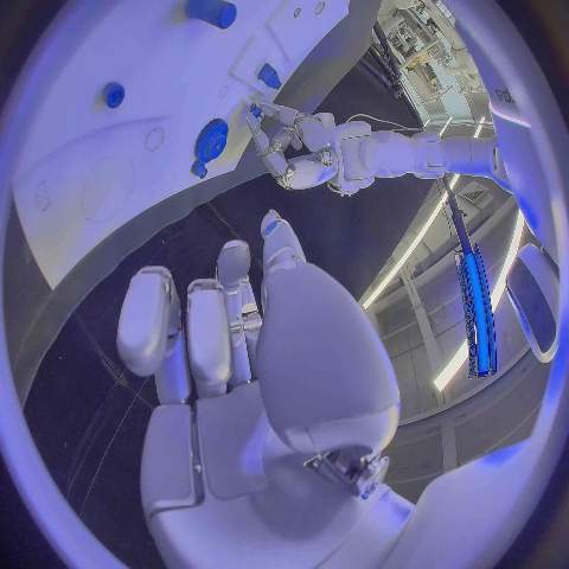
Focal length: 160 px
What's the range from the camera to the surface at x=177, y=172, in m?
About 0.188 meters
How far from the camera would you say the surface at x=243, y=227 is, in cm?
About 88.2 centimeters
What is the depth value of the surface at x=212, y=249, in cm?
About 77.3 centimeters
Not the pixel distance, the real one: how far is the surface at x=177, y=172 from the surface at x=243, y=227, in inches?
About 27.9 inches
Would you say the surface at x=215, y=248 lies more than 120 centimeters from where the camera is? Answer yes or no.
No
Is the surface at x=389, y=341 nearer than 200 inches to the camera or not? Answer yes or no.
Yes
